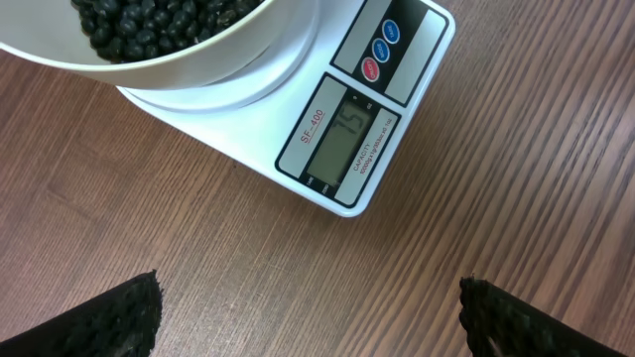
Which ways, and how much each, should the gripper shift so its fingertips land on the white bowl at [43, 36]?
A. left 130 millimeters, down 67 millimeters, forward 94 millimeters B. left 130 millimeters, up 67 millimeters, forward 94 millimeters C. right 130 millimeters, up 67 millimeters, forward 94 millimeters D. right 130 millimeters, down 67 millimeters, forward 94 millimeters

B. left 130 millimeters, up 67 millimeters, forward 94 millimeters

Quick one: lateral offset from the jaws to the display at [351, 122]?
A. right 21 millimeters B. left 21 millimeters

A. right 21 millimeters

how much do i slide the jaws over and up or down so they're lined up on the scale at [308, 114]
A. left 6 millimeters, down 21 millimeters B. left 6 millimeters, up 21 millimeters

B. left 6 millimeters, up 21 millimeters

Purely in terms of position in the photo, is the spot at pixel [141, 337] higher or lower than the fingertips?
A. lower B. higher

A. lower

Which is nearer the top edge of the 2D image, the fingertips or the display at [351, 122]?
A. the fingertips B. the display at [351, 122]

B. the display at [351, 122]

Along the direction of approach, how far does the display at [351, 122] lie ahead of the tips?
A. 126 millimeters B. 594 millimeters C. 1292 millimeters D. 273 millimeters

A. 126 millimeters

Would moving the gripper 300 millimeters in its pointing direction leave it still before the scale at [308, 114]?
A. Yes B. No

B. No

